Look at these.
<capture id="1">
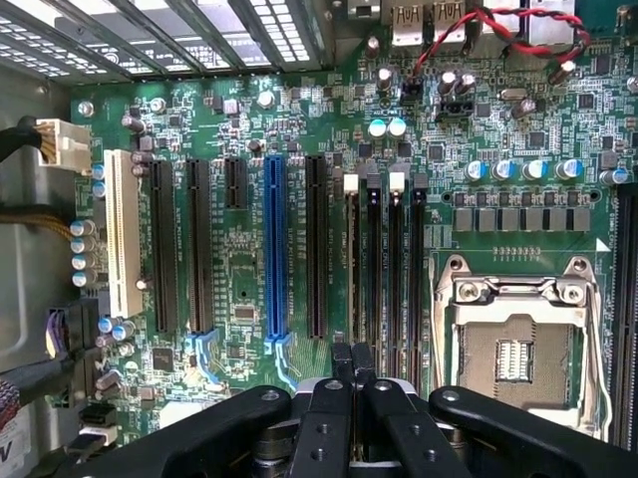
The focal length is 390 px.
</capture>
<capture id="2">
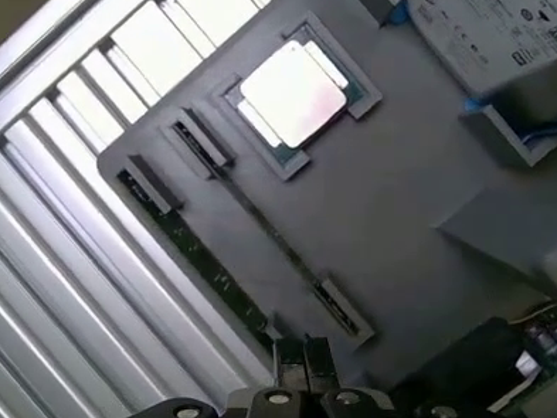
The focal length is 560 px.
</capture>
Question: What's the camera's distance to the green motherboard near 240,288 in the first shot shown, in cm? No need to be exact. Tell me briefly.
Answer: Estimated at 21 cm.

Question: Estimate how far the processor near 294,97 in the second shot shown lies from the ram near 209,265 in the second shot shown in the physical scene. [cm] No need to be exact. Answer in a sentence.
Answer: They're about 9 cm apart.

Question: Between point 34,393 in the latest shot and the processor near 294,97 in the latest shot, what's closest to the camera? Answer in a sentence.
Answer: The processor near 294,97 in the latest shot sits closer.

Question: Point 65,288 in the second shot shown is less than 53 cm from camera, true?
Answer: Yes.

